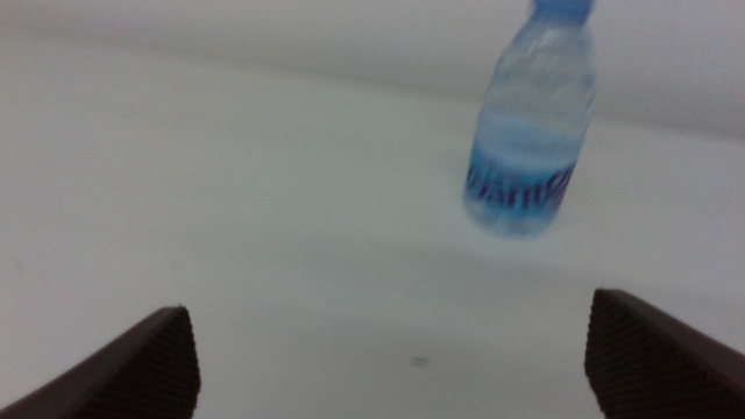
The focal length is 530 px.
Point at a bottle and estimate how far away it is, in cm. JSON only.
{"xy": [533, 115], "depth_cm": 31.0}
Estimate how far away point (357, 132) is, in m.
0.47
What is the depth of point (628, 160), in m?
0.46
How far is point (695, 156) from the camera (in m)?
0.47
